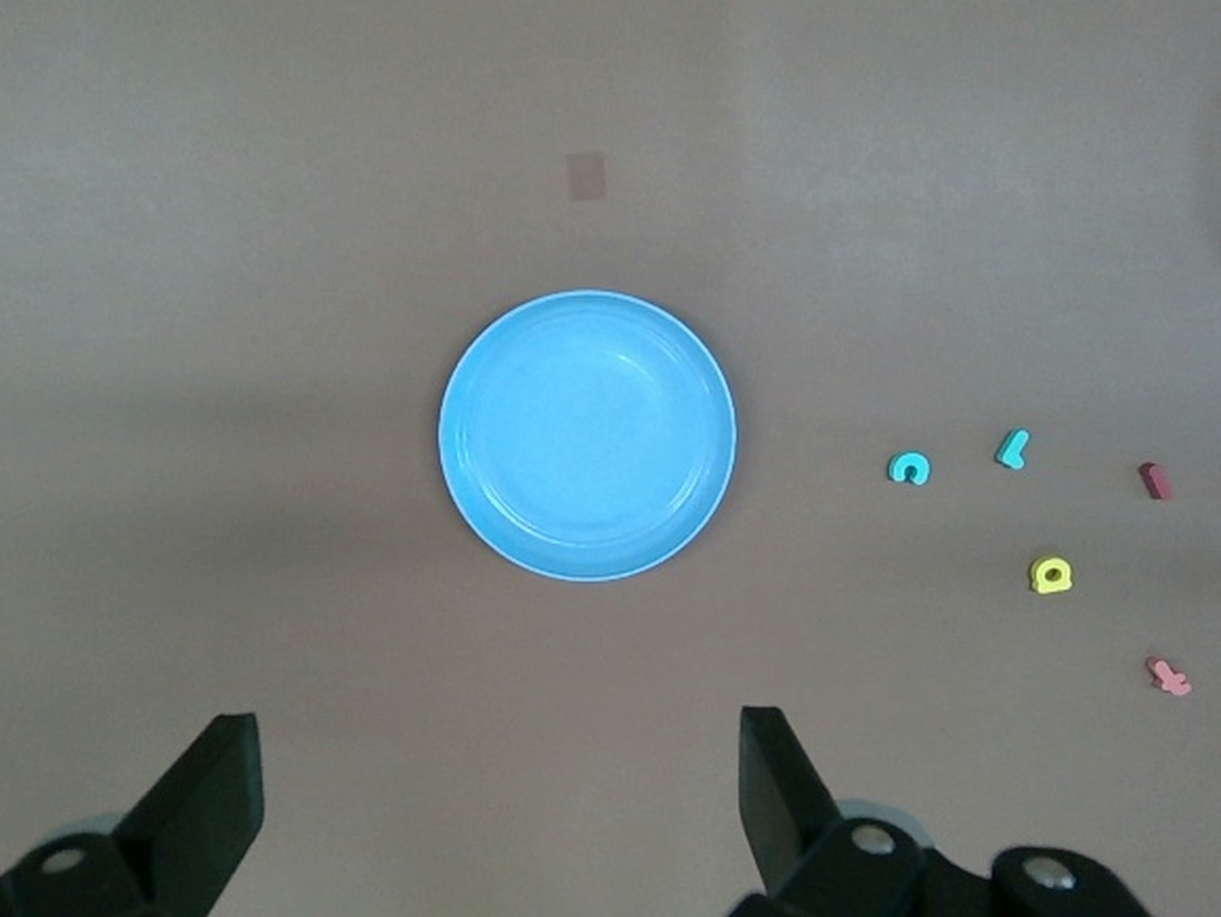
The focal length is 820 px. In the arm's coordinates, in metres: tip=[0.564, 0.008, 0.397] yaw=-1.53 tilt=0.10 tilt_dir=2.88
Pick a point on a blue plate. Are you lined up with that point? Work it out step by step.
Blue plate: pixel (588, 414)
Where the gripper would land: (559, 406)
Offset right in the picture ≈ 0.020 m
Offset up in the picture ≈ -0.006 m
Picture right, in the arm's axes = (cos(yaw), sin(yaw)) = (cos(-1.53), sin(-1.53)) = (0.041, -0.999)
Picture up, in the arm's axes = (-sin(yaw), cos(yaw)) = (0.999, 0.041)
Move = offset right * picture right + offset up * picture up = 0.020 * (0.041, -0.999) + (-0.006) * (0.999, 0.041) = (-0.005, -0.020) m
Target = tip + move = (0.564, 0.008) + (-0.005, -0.020) = (0.559, -0.012) m
Distance to move = sqrt((-0.005)^2 + (-0.020)^2) = 0.021 m
Lined up (within 0.02 m)? 0.021 >= 0.02, so no
